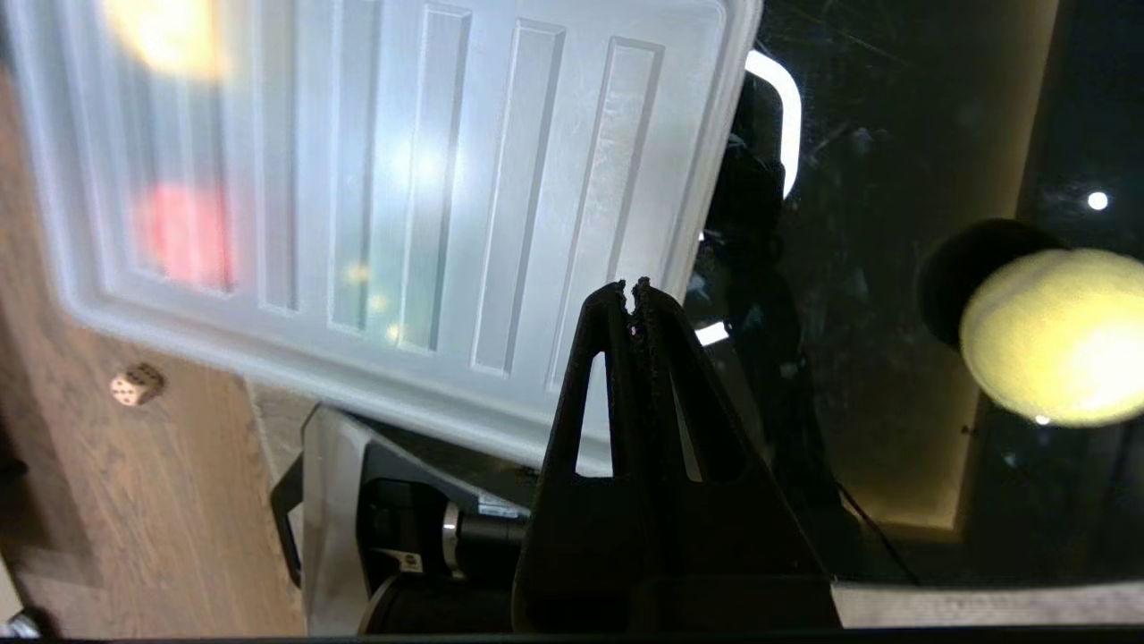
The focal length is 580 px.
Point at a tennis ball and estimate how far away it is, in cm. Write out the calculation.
Position in the image: (1050, 334)
Edge pixels: (1051, 249), (1051, 421)
Size in pixels = 421 - 249 = 172 px
Actual size ≈ 6.2 cm
Depth = focal length * actual size / size in pixels = 580 * 6.2 / 172 = 20.9 cm
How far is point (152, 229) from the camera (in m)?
0.248
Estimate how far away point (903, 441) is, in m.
0.279
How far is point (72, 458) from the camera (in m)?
1.114
